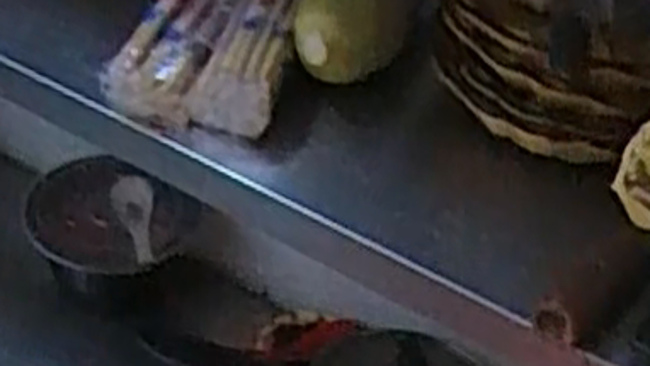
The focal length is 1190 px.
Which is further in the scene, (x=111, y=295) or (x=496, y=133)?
(x=111, y=295)

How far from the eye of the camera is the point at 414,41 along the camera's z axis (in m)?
0.683

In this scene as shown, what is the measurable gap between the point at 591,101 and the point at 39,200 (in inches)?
25.50

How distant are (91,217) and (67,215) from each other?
0.087ft

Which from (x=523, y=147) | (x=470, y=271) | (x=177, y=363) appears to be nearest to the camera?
(x=470, y=271)

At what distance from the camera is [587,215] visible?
0.654 m

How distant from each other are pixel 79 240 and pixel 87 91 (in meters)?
0.408

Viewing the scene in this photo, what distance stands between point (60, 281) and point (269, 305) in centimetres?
19.9

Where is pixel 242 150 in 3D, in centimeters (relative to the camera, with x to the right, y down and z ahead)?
(-4.8, -1.9, 68.7)

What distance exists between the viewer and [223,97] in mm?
678

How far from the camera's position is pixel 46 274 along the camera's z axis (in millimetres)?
1090

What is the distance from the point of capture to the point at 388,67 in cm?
70.4

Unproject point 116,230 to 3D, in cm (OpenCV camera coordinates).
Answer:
(-19.2, 4.4, 108.4)

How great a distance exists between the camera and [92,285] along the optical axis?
3.500 feet

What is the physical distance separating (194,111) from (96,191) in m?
0.446

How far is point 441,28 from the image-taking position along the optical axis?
670 millimetres

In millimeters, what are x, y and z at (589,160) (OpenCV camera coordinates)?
(146, -12, 665)

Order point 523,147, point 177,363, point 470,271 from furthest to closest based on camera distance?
point 177,363, point 523,147, point 470,271

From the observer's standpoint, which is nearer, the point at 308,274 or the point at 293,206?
the point at 293,206

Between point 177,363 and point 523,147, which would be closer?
point 523,147

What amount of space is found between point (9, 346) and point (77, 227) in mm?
126

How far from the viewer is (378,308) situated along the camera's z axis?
40.96 inches

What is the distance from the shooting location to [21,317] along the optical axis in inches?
42.88
